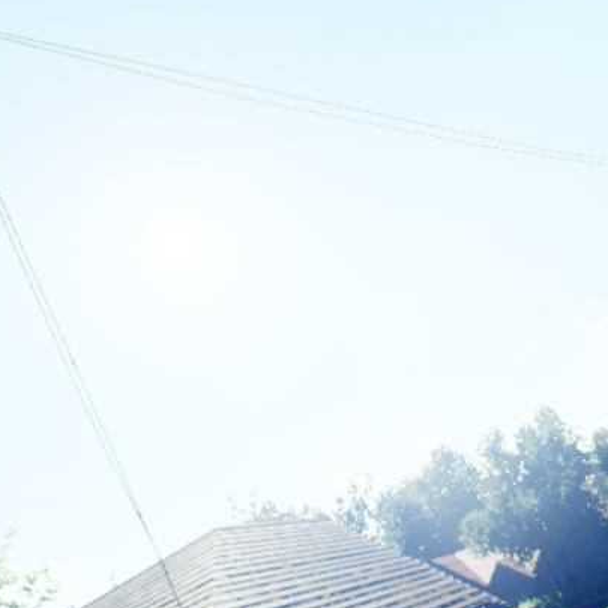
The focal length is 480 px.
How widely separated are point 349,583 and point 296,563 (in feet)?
5.31

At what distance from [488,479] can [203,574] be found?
3611 cm

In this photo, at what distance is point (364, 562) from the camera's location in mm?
15483

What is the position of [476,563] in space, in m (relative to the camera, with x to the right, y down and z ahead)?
(18.77, 27.60, 50.44)

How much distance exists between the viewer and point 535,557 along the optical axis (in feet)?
148

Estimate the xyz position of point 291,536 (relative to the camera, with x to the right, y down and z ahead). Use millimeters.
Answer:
(-266, 7785, 16458)

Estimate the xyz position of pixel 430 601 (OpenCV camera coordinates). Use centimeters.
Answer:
(366, 836, 1349)

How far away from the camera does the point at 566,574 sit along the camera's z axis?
36243 mm

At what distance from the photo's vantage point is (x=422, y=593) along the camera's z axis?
13.9 meters

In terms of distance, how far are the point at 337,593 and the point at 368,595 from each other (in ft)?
3.18

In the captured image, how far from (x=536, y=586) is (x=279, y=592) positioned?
4297 centimetres

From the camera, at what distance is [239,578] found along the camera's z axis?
12454 millimetres

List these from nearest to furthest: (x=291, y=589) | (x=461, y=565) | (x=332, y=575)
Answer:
(x=291, y=589) → (x=332, y=575) → (x=461, y=565)

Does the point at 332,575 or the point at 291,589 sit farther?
the point at 332,575

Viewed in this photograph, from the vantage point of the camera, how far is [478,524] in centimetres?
3989

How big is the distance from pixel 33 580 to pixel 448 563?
142 ft

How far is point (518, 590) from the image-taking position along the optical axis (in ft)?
143

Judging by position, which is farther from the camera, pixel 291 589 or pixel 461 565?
pixel 461 565

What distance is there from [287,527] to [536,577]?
37940mm

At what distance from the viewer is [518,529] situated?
3638cm

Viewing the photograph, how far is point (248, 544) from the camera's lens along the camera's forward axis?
14939 millimetres

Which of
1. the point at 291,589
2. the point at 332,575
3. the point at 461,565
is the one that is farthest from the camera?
the point at 461,565
